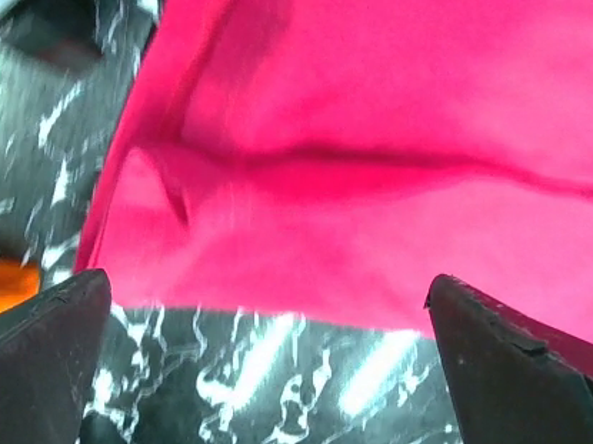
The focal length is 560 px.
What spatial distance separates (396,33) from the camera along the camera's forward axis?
195 millimetres

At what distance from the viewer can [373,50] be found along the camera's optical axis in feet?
0.64

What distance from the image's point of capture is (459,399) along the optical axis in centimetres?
13.0

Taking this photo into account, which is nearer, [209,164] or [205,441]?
[209,164]

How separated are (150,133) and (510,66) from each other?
0.14m

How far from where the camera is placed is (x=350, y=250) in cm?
26.1

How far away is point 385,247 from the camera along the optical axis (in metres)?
0.27

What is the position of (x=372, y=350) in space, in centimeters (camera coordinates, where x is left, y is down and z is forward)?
(-4.4, 7.4, 32.6)

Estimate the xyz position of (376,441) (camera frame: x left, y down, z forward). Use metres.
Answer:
(-0.056, 0.155, 0.398)

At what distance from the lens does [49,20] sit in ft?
0.47

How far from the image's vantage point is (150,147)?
19.0cm

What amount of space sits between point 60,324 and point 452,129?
6.85 inches

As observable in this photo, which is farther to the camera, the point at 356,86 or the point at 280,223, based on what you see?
the point at 280,223

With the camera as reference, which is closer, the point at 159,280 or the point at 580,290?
the point at 159,280

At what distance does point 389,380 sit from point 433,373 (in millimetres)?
30

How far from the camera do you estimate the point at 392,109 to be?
21.4 centimetres

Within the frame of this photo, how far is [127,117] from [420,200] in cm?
12.9

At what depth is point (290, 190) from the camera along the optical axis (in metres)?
0.21

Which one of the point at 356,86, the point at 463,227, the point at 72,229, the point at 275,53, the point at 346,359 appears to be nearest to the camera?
the point at 275,53

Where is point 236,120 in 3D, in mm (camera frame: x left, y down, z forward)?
(21, -35, 191)

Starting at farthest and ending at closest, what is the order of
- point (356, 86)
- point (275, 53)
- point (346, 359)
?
point (346, 359), point (356, 86), point (275, 53)

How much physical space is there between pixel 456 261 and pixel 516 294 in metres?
0.05
